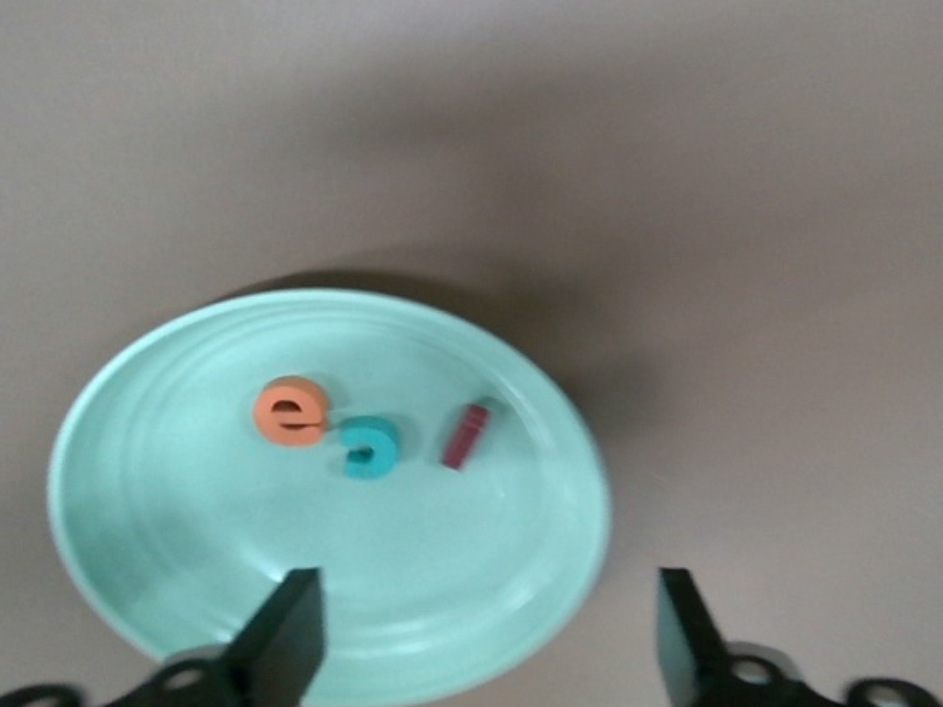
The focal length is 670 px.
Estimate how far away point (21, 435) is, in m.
0.240
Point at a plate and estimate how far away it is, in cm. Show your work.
Position in the image: (180, 513)
Edge pixels: (69, 410), (593, 579)
Span in pixels = √((593 - 69)² + (579 - 410)²) = 551 px
Real span ≈ 19.4 cm
Distance from the camera = focal length · real span / span in pixels = 670 · 19.4 / 551 = 23.6 cm
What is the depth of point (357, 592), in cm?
28.3
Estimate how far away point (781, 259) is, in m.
0.243
